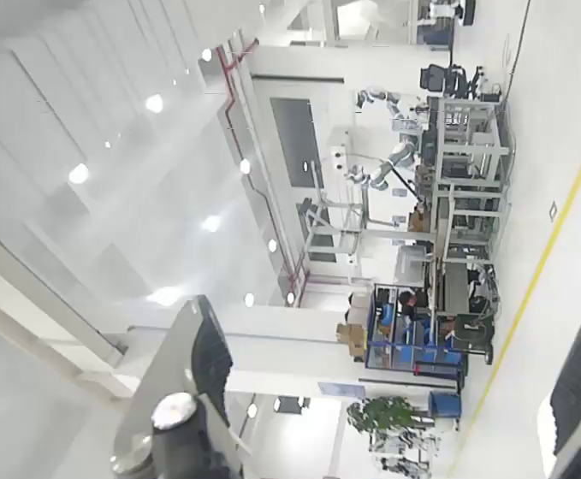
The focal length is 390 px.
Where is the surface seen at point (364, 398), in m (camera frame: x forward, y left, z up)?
(5.201, -1.072, -2.278)

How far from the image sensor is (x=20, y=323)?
5185 mm

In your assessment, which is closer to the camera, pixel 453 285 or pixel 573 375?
pixel 573 375

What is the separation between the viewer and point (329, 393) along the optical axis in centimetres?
529.4

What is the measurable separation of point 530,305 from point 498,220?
142.3 centimetres

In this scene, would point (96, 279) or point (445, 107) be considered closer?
point (445, 107)

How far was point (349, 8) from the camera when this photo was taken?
6899mm

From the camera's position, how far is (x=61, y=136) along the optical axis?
190.45 inches

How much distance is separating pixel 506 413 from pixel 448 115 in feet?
10.13

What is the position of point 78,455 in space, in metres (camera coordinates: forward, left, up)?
(5.578, 2.572, -2.800)

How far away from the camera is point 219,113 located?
23.845 ft

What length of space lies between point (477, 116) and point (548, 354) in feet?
8.87

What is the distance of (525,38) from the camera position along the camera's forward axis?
10.953 feet

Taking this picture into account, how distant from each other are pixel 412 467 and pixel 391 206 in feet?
14.50

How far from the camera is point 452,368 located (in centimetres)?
448.4

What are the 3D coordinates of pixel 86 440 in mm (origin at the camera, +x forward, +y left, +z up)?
(5703, 2528, -2668)

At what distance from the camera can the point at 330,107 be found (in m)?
7.39

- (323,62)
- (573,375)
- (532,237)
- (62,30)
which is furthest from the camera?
(323,62)

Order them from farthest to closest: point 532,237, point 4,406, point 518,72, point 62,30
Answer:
1. point 4,406
2. point 62,30
3. point 518,72
4. point 532,237

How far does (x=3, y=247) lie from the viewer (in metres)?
4.70

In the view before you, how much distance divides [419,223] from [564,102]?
2.33m

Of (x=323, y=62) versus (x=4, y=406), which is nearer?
(x=4, y=406)

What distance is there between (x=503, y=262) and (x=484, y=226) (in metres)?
0.50
